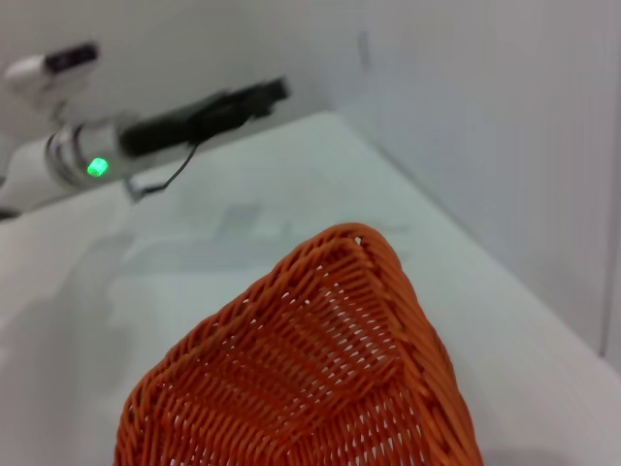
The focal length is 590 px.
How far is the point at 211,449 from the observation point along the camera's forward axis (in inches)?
16.76

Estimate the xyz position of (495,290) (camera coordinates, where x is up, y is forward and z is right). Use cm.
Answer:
(-5.1, 53.5, 16.2)

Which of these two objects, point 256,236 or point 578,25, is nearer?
point 578,25

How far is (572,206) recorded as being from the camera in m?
0.407

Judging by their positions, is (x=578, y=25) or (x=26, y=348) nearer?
(x=578, y=25)

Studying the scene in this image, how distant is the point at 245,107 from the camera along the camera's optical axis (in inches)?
19.41

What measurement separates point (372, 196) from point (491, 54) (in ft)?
0.955

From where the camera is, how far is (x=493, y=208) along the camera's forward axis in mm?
517

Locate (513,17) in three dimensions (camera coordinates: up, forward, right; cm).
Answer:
(14.1, 38.6, 12.8)

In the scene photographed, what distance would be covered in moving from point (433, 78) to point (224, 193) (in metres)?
0.351

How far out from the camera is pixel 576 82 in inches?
13.93

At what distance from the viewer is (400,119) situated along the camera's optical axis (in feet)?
2.120

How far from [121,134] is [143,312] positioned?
19.5 cm

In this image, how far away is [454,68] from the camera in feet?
1.578

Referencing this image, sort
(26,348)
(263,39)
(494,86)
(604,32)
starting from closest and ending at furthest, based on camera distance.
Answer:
(604,32) < (494,86) < (26,348) < (263,39)

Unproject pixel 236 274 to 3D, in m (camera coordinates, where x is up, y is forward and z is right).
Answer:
(-0.043, 0.635, -0.088)

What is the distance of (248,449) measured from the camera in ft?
1.449

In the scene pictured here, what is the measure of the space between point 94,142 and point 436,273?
338 millimetres

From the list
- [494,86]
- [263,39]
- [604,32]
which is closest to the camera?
[604,32]

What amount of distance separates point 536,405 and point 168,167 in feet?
2.031

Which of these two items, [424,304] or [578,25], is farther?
[424,304]

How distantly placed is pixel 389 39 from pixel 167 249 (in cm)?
34.7

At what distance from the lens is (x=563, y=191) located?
16.14 inches
